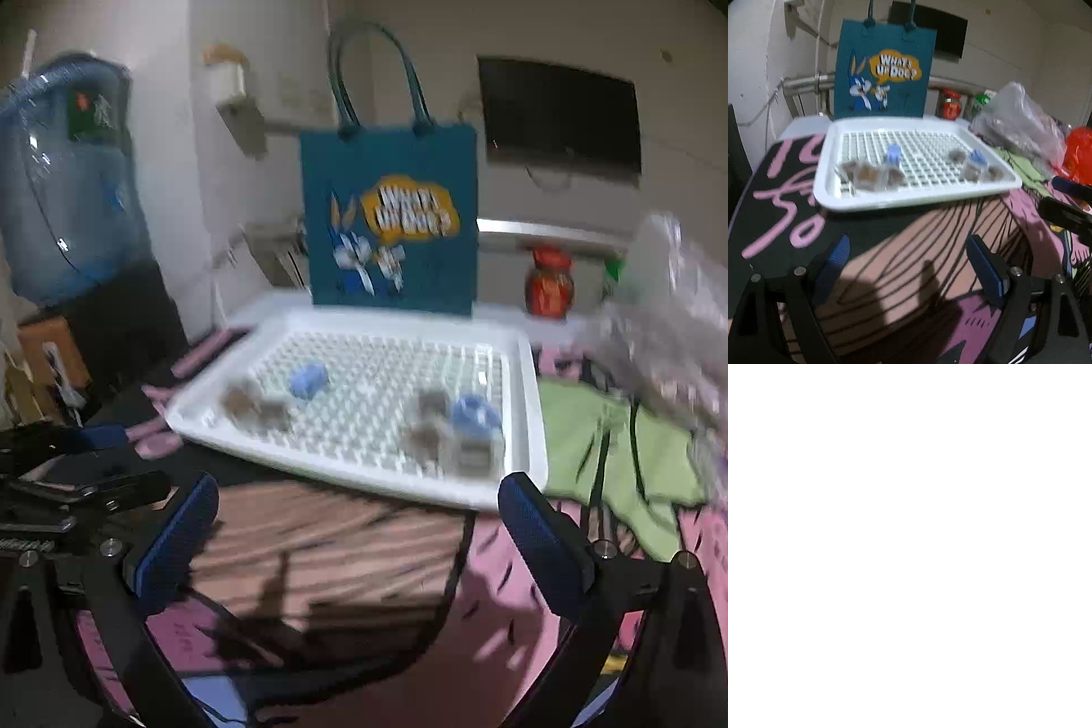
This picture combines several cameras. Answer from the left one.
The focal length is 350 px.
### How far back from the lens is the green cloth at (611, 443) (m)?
About 0.246 meters.

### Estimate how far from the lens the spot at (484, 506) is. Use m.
Maybe 0.185 meters.

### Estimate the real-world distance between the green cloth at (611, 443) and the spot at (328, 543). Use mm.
Close to 256 millimeters.

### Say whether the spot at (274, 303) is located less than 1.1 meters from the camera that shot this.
Yes.

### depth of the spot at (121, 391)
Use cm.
Close to 44.8 centimeters.

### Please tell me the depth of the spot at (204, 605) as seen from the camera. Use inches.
It's roughly 6.2 inches from the lens.

